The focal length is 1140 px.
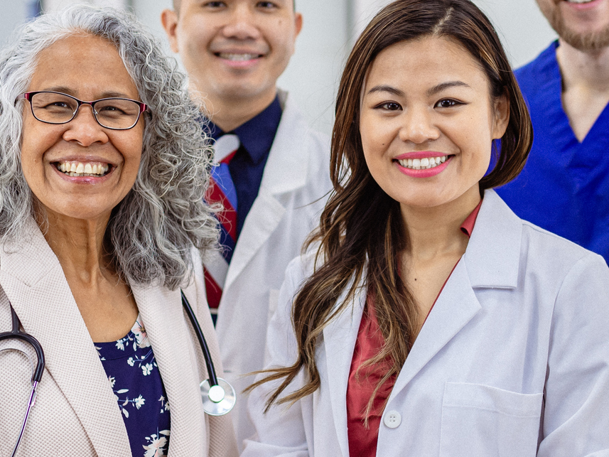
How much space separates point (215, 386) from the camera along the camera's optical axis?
5.50 ft

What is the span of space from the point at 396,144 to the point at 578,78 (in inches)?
35.7

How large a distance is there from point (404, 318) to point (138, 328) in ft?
1.27

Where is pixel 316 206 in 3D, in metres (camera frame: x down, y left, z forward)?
(-0.04, -0.02, 2.29)

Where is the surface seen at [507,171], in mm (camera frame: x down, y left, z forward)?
(-85, -307, 1722)

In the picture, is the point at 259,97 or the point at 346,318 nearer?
the point at 346,318

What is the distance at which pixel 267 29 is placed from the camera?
7.81ft

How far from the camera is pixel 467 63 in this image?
5.26ft

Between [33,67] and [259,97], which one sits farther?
[259,97]

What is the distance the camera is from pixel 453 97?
1.59 meters

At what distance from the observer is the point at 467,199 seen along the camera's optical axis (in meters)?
1.66

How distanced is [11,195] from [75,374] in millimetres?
284

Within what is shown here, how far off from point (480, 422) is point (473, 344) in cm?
11

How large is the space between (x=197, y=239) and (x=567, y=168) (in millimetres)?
838

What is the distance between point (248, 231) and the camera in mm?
2245

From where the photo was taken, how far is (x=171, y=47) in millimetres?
3008

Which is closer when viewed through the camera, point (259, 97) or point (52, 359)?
point (52, 359)

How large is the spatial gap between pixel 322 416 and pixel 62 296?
15.6 inches

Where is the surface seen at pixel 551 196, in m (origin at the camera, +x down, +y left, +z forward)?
(-0.06, -0.48, 2.24)

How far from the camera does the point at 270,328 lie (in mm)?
1735

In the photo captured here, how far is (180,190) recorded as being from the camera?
68.9 inches
